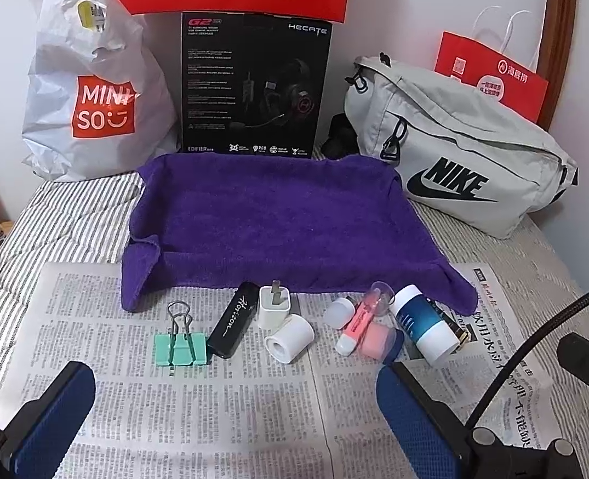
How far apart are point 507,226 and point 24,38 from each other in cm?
89.2

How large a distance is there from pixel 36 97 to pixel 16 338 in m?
0.325

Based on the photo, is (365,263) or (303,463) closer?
(303,463)

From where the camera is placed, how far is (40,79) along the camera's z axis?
1.050 ft

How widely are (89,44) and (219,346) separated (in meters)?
0.343

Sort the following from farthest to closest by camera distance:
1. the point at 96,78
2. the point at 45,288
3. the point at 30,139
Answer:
the point at 30,139
the point at 96,78
the point at 45,288

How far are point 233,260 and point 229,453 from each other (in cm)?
16.5

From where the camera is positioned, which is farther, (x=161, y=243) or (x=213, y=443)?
(x=161, y=243)

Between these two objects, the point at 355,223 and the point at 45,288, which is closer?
the point at 45,288

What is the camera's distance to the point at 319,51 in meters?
0.435

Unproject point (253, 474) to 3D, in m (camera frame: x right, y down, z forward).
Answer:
(-0.022, 0.160, 0.189)

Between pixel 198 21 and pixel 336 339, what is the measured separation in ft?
1.400

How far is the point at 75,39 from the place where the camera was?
0.270 metres

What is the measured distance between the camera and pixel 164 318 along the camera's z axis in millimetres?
279

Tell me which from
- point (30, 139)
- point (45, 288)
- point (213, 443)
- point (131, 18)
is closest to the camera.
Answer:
point (213, 443)

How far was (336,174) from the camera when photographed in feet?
1.574

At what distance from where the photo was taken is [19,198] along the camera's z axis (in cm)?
57.0

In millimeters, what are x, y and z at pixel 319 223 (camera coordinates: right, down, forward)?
(31, -20, 416)

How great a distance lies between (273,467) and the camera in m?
0.195

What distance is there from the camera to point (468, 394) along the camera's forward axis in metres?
0.260

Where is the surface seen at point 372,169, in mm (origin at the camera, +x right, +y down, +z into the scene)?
(117, -103, 483)

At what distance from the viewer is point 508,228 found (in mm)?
470

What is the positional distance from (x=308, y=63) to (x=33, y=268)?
0.451 meters
